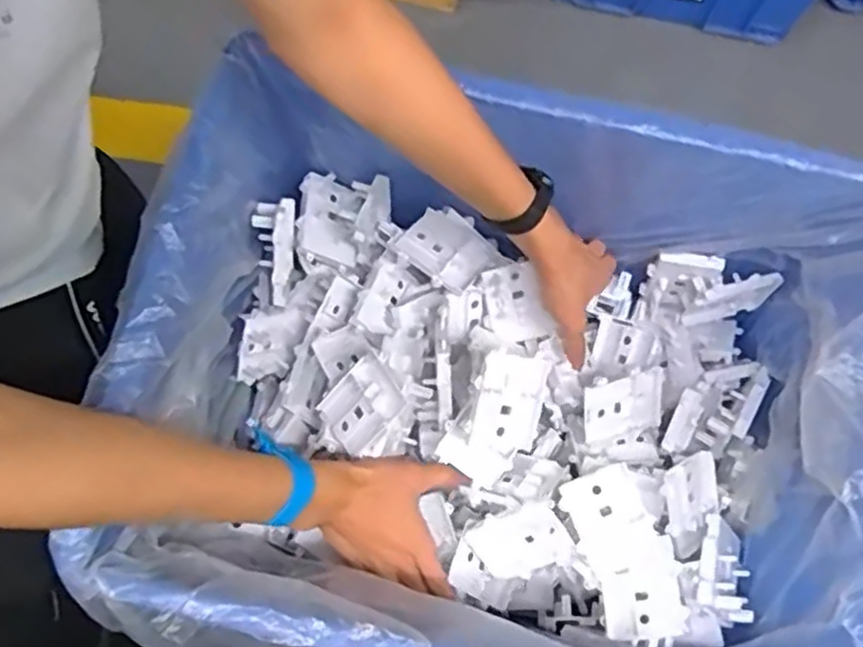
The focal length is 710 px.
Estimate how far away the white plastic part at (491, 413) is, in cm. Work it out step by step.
Edge pixels: (546, 360), (476, 486)
Real size ≈ 12.2 cm
Size in the image = √((546 - 476)² + (486 - 360)²) = 144 px
Depth = focal length · real size / size in the image = 710 · 12.2 / 144 = 60.2 cm
